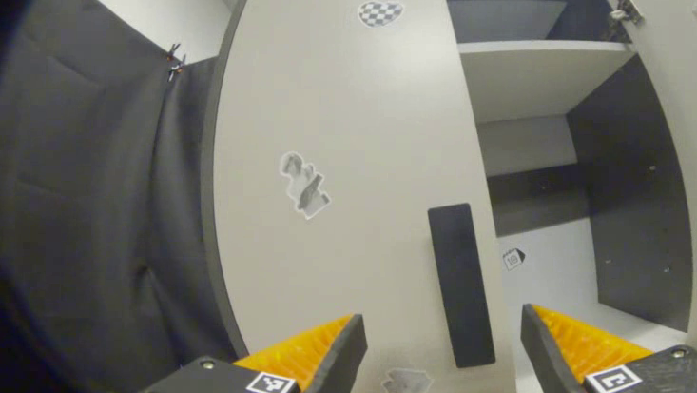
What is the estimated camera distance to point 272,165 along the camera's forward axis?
0.280 m

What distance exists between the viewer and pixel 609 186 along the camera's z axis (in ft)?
1.125

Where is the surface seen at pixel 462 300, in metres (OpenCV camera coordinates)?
(0.078, 0.089, 0.202)

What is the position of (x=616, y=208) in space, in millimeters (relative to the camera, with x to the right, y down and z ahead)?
(403, 37, 333)

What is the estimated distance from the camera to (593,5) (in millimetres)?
239

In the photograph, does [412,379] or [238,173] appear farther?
[238,173]

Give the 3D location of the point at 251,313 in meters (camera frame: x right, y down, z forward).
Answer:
(-0.102, 0.129, 0.270)

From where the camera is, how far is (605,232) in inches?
14.82

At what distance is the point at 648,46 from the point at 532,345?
1.230ft

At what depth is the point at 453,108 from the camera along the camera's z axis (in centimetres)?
24.2

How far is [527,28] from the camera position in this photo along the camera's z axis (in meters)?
0.386

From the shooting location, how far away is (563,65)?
10.89 inches

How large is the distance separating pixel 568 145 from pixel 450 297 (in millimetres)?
447

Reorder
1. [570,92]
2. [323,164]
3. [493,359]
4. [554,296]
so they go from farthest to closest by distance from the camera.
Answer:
[554,296]
[570,92]
[323,164]
[493,359]

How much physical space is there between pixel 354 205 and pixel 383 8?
9.67 inches

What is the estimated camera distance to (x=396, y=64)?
0.860ft

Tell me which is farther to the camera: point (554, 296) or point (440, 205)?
point (554, 296)

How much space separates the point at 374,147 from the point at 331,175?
46 millimetres

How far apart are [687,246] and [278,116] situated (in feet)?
1.608

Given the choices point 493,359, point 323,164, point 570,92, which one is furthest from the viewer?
point 570,92

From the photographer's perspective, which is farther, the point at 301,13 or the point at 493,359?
the point at 301,13

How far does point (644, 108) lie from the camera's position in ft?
0.729

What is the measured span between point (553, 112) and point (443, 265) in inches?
17.45
